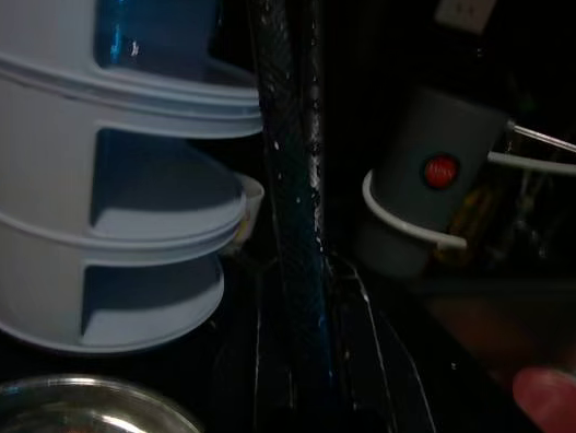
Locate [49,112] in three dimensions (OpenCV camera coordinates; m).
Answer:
(-0.138, -0.060, 0.252)

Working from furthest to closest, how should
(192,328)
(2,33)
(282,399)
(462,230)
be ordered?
(462,230)
(192,328)
(2,33)
(282,399)

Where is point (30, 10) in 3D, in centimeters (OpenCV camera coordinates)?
(-13.6, -10.9, 23.0)

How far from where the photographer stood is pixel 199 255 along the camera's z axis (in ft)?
1.137

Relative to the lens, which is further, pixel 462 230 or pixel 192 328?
pixel 462 230

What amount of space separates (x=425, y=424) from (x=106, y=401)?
0.240m

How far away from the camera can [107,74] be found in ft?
0.818

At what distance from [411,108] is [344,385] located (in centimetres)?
49.8

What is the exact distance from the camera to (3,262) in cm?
30.2

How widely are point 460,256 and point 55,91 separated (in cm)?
60.9

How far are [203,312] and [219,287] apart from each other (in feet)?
0.134

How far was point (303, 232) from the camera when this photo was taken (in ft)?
0.233

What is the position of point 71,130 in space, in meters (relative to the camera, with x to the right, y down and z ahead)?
(-0.127, -0.051, 0.257)

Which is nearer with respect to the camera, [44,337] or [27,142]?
[27,142]

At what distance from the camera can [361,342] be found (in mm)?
72

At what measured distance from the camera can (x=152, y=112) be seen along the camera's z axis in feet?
0.886

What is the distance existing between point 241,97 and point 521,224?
1.948ft

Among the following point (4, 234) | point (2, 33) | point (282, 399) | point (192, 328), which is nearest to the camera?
point (282, 399)

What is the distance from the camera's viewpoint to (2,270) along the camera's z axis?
305mm

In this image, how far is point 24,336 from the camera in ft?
1.066

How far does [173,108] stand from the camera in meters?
0.276

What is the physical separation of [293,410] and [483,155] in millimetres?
536

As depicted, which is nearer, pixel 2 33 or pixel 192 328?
pixel 2 33
